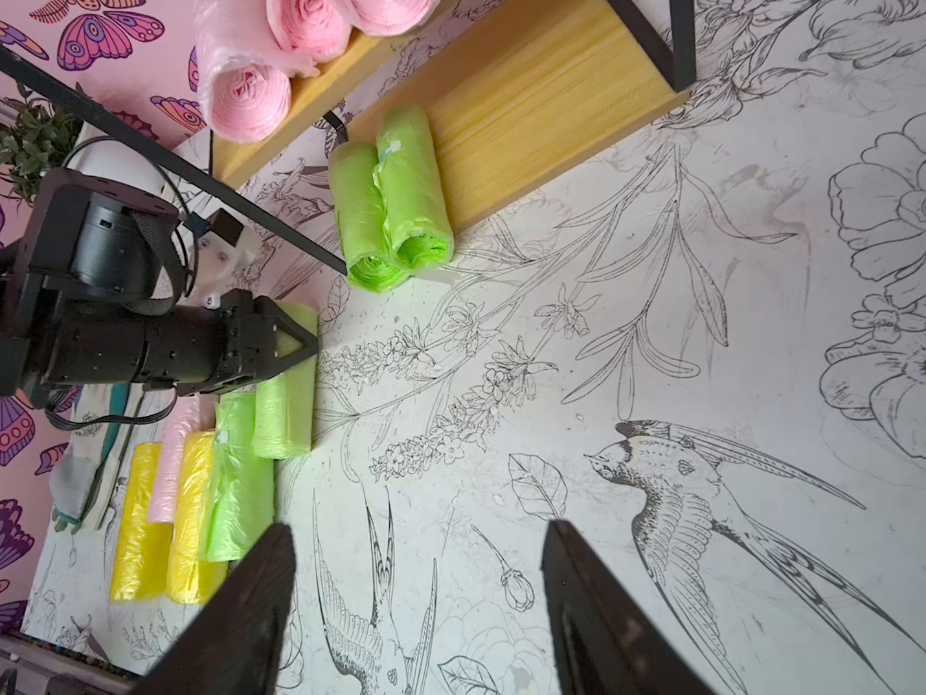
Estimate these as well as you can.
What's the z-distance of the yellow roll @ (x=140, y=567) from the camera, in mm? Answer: Around 429 millimeters.
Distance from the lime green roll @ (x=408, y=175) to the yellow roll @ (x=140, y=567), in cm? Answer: It comes to 43.7 centimeters.
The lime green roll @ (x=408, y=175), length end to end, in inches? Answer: It measures roughly 5.4 inches.
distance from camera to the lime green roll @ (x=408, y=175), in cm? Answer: Roughly 35.7 centimeters.
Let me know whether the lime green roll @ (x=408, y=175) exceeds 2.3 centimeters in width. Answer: Yes.
